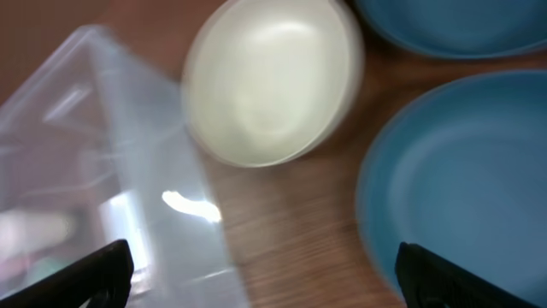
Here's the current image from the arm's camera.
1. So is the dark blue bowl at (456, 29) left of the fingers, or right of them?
The dark blue bowl at (456, 29) lies to the gripper's right.
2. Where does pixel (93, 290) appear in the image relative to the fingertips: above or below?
Pixel (93, 290) appears below the fingertips in the image.
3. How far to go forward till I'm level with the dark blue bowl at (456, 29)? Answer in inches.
Looking down the gripper's axis, the fingertips are behind the dark blue bowl at (456, 29) by 8.4 in.
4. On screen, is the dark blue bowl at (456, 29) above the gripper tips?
Yes.
